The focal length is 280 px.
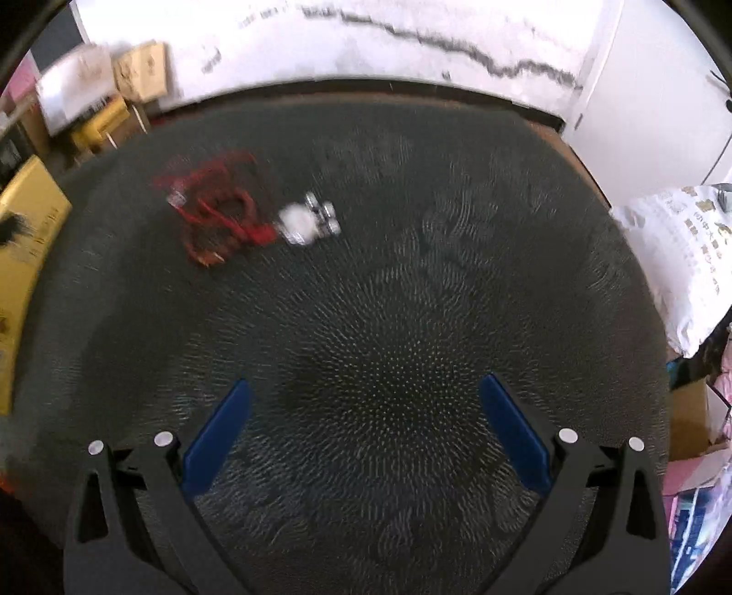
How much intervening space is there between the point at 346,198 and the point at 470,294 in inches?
4.23

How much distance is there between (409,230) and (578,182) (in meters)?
0.234

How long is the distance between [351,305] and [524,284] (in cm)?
11.3

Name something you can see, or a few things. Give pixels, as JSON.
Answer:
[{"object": "blurred red bracelet", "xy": [215, 229]}, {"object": "yellow box", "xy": [23, 238]}, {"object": "white sack", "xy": [677, 256]}]

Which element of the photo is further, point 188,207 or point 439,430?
point 188,207

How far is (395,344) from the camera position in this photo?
145 millimetres

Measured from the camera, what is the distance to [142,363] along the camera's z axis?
0.131 meters

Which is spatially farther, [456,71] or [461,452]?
[456,71]

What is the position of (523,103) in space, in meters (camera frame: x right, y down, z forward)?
(0.851, -1.075, 1.083)

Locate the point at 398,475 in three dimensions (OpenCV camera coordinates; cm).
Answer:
(1.4, 8.3, 11.5)

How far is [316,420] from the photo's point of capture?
0.126 meters

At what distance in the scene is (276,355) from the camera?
0.458 ft

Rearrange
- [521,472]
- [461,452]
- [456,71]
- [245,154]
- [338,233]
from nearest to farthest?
[521,472] → [461,452] → [338,233] → [245,154] → [456,71]

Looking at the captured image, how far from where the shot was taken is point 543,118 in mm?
1124

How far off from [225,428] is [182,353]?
0.079m

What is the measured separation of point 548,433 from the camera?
0.067m

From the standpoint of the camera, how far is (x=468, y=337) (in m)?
0.147

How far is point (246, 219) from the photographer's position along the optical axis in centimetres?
18.0
